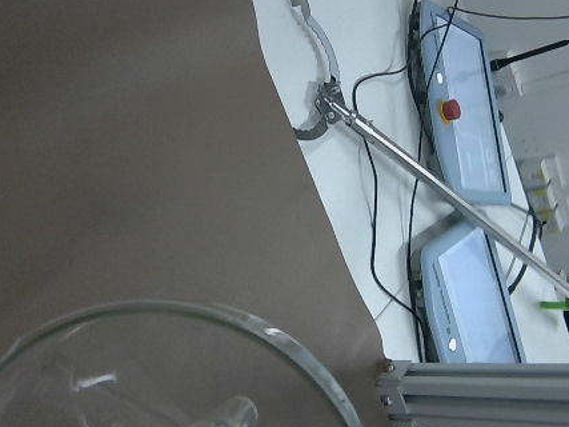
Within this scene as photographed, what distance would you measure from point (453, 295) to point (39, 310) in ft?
1.922

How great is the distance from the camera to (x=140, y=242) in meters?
0.385

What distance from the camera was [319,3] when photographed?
29.01 inches

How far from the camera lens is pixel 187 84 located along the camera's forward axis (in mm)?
433

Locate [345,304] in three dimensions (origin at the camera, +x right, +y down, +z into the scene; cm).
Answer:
(5.1, 7.5, 51.2)

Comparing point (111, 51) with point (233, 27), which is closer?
point (111, 51)

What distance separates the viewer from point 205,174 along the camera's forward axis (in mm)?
431

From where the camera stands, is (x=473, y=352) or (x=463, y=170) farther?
(x=463, y=170)

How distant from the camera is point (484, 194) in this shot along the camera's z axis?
92.5cm

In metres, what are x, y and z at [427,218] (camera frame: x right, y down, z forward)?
(0.190, 0.006, 0.812)

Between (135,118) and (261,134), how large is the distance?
10.9 cm

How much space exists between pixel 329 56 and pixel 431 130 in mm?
224

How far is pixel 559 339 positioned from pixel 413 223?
484mm

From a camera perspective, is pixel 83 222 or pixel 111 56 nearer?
pixel 83 222

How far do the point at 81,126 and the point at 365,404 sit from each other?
0.310 m

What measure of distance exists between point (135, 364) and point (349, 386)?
305 millimetres

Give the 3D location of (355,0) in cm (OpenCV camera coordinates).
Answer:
(9.2, -27.9, 79.7)

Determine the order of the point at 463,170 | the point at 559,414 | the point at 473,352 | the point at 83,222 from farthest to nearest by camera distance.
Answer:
the point at 463,170
the point at 473,352
the point at 559,414
the point at 83,222

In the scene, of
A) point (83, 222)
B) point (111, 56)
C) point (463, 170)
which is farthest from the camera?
point (463, 170)

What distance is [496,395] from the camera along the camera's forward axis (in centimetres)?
47.4

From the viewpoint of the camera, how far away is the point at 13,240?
0.333 metres

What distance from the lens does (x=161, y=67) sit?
0.420 metres

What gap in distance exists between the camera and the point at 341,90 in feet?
2.416
